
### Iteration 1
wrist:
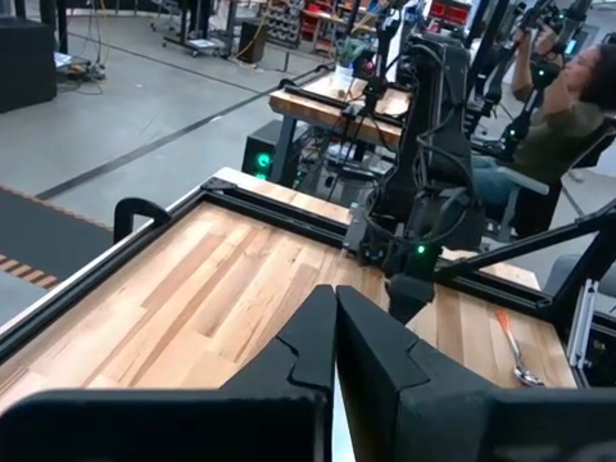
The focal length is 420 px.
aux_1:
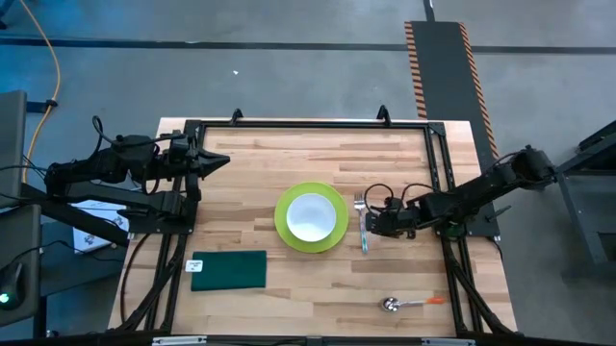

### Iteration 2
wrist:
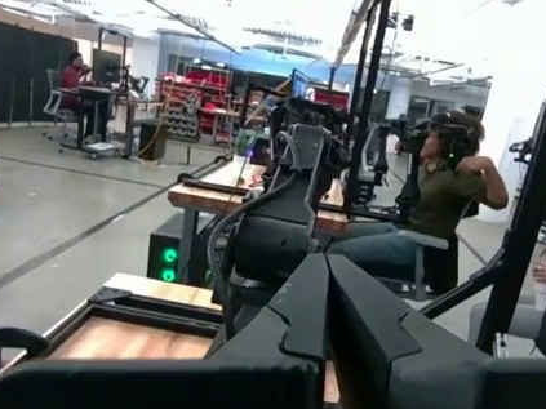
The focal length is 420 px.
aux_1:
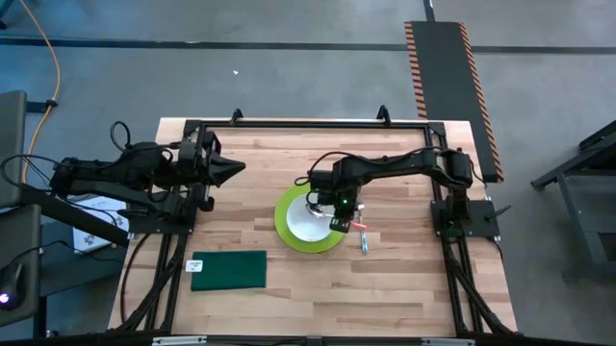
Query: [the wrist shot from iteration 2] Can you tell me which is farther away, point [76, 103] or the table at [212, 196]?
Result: point [76, 103]
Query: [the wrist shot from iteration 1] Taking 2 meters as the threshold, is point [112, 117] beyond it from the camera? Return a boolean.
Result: true
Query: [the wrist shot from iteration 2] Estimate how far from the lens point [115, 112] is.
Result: 6.20 meters
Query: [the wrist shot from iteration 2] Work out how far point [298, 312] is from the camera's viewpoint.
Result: 0.07 meters
